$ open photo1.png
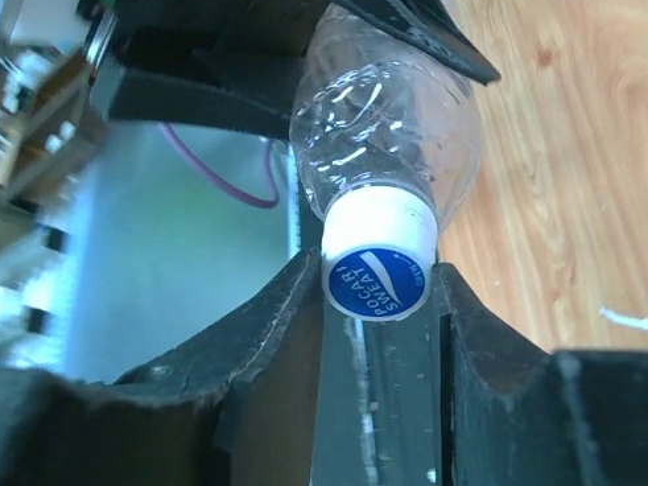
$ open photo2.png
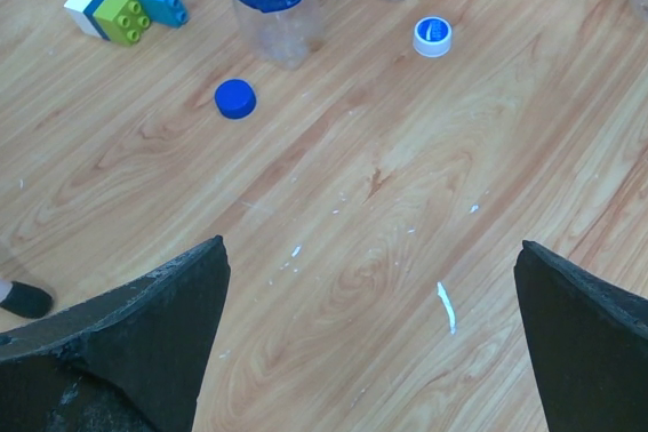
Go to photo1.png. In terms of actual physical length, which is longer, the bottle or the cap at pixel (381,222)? the bottle
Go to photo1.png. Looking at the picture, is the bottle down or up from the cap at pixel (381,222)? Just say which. up
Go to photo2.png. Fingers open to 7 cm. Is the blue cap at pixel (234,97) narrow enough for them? yep
